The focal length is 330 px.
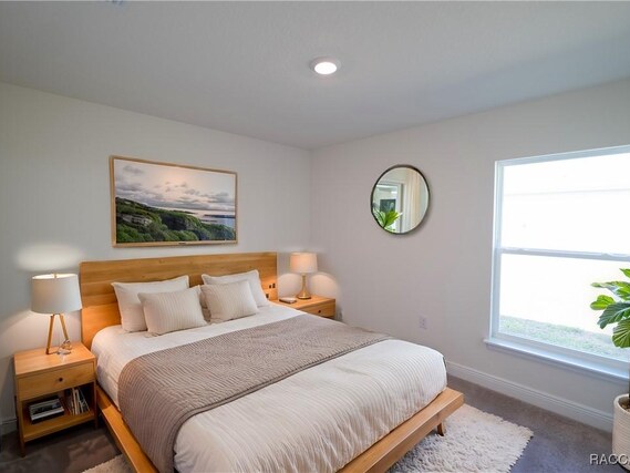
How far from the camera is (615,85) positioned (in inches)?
88.4

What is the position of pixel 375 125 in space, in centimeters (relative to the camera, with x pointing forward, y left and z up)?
(331, -62, 112)

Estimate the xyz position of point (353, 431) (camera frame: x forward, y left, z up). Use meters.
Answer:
(1.63, -0.19, -0.97)

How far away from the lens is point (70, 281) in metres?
2.30

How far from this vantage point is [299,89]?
2409 mm

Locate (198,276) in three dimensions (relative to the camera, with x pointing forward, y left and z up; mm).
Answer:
(3327, 1172, -403)

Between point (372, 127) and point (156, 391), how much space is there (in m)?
2.92

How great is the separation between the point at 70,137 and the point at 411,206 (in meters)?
3.08

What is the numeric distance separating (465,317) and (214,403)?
236cm

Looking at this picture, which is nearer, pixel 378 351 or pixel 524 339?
pixel 378 351

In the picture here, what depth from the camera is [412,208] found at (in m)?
3.39

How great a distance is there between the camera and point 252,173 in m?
3.82

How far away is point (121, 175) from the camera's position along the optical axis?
2875 mm

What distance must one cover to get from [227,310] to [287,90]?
6.26 ft

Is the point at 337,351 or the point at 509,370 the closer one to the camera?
the point at 337,351

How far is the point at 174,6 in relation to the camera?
59.6 inches

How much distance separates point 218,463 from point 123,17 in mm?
2049

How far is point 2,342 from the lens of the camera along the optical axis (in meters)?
2.36

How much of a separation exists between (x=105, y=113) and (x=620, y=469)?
4410mm

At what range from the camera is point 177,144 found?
126 inches
